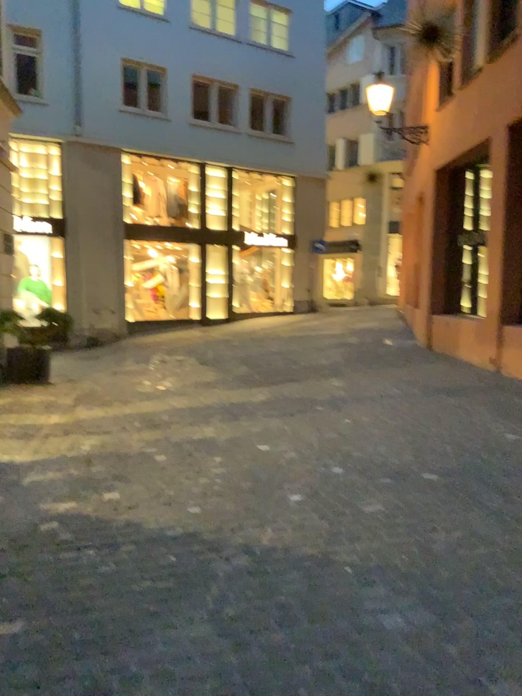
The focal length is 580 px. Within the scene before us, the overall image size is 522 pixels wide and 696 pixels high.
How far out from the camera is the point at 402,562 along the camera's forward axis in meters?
2.54

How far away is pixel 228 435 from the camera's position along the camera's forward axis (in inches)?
193

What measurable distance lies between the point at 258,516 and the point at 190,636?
1064 millimetres

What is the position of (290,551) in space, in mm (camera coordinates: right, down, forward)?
(144, 985, 2691)

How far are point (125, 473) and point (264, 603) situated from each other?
1932 millimetres

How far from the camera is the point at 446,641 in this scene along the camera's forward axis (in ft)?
6.53

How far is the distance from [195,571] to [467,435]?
2.73 meters

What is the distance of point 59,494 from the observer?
3572 millimetres

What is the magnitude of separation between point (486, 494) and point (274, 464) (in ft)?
4.59

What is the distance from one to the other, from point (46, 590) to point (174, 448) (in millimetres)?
2111

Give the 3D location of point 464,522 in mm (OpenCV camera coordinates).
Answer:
(1037, 919, 2924)

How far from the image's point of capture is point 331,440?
4.59m

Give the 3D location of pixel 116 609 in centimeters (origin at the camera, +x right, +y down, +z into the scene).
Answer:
(-56, 106, 228)

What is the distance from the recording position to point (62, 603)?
233cm

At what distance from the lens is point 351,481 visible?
3.59 metres

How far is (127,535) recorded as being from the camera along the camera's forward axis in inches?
115

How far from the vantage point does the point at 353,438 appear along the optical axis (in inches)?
182
